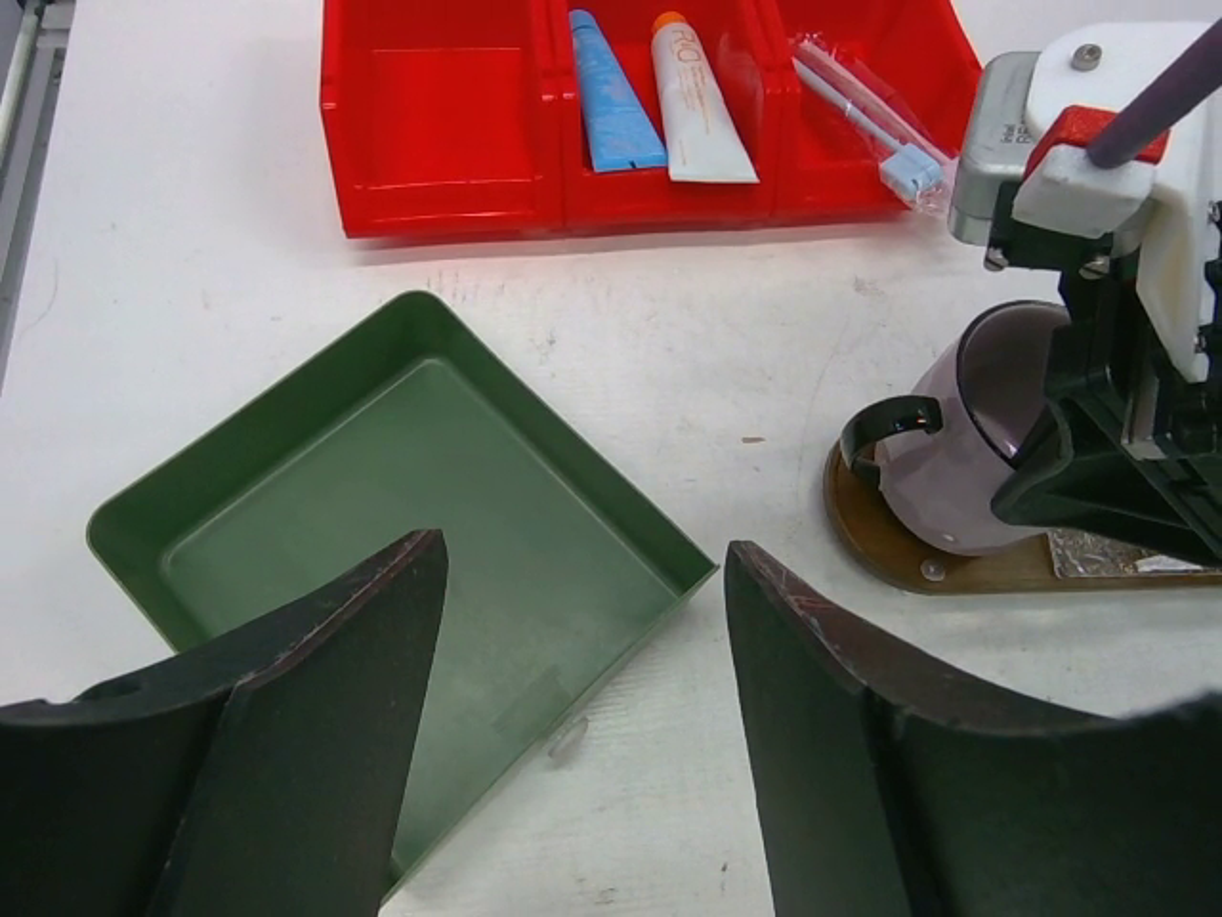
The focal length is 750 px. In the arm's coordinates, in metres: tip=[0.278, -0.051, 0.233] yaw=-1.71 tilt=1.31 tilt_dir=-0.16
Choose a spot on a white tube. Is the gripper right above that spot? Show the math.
White tube: pixel (707, 151)
Going straight down, the gripper lands at: (557, 695)
Error right in the picture ≈ 0.070 m
Error up in the picture ≈ 0.284 m
Picture right, in the arm's axes = (cos(yaw), sin(yaw)) = (cos(-1.71), sin(-1.71)) = (-0.139, -0.990)
Picture up, in the arm's axes = (-sin(yaw), cos(yaw)) = (0.990, -0.139)
Move = error right × picture right + error up × picture up = 0.070 × (-0.139, -0.990) + 0.284 × (0.990, -0.139) = (0.271, -0.109) m
Goal = tip + move = (0.278, -0.051) + (0.271, -0.109) = (0.549, -0.160) m
Distance to move = √(0.271² + (-0.109)²) = 0.292 m
Lined up (within 0.02 m)? 0.292 ≥ 0.02, so no
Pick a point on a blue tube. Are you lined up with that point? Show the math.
Blue tube: pixel (625, 142)
Going straight down, the gripper lands at: (557, 695)
Error right in the picture ≈ 0.025 m
Error up in the picture ≈ 0.295 m
Picture right, in the arm's axes = (cos(yaw), sin(yaw)) = (cos(-1.71), sin(-1.71)) = (-0.139, -0.990)
Picture up, in the arm's axes = (-sin(yaw), cos(yaw)) = (0.990, -0.139)
Move = error right × picture right + error up × picture up = 0.025 × (-0.139, -0.990) + 0.295 × (0.990, -0.139) = (0.289, -0.066) m
Goal = tip + move = (0.278, -0.051) + (0.289, -0.066) = (0.567, -0.117) m
Distance to move = √(0.289² + (-0.066)²) = 0.296 m
Lined up (within 0.02 m)? 0.296 ≥ 0.02, so no
